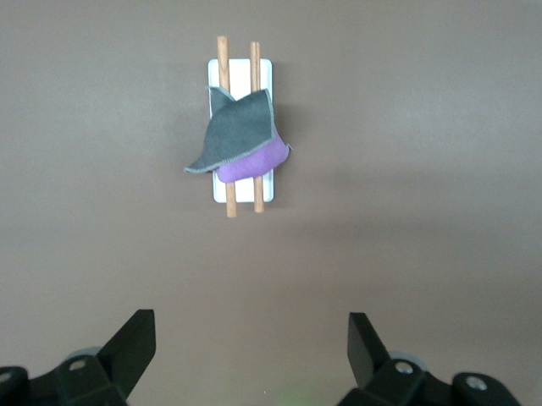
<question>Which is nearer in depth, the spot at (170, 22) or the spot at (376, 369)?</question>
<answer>Pretty sure it's the spot at (376, 369).</answer>
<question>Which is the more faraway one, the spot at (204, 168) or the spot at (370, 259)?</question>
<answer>the spot at (370, 259)</answer>
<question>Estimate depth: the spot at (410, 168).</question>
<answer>23.4 inches, roughly.</answer>
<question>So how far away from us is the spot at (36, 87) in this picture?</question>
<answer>It's 21.3 inches away.</answer>
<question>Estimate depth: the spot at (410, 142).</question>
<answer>Close to 23.0 inches.</answer>
